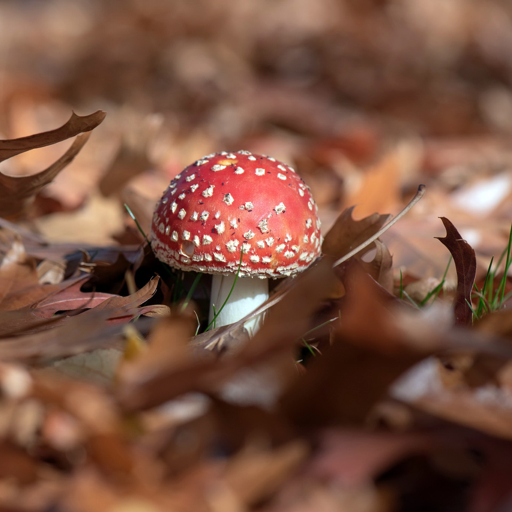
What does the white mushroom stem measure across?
2.3 cm

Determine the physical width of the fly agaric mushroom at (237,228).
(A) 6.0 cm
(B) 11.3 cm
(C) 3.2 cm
A

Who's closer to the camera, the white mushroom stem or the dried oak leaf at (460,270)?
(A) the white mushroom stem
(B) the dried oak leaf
B

